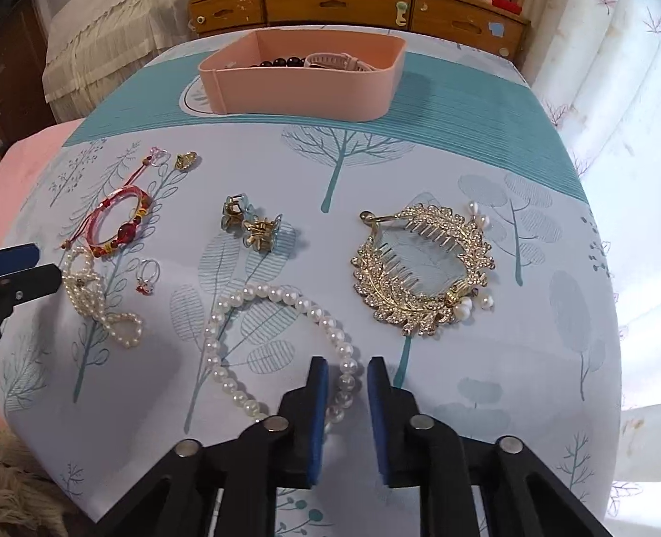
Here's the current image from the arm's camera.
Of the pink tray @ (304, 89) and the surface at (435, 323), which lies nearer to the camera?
The surface at (435, 323).

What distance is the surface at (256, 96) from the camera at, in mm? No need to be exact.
212 mm.

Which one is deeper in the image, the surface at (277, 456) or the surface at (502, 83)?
The surface at (502, 83).

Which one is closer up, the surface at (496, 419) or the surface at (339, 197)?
The surface at (496, 419).

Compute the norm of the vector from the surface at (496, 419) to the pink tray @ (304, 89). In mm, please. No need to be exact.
250 mm.

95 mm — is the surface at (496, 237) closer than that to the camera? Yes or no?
No.

